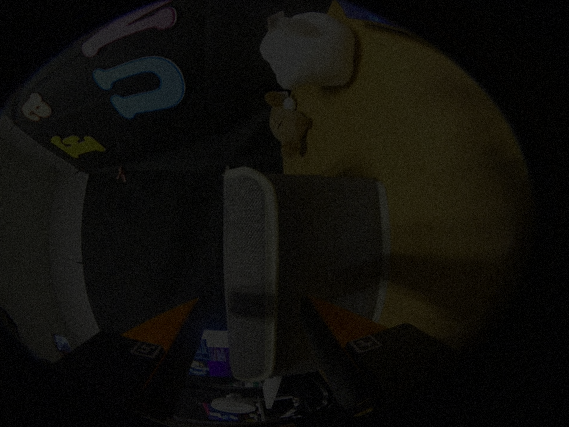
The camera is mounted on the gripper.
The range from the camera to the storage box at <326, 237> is 0.178 m.
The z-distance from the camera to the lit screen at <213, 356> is 0.743 m.
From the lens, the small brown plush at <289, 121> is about 0.395 m away.
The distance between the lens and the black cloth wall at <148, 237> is 0.898 m.
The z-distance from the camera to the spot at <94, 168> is 0.825 m.
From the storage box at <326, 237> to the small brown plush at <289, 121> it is 0.340 m.
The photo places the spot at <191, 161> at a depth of 0.959 m.
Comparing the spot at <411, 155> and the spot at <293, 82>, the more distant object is the spot at <293, 82>.
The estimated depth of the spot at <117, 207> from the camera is 0.899 m.
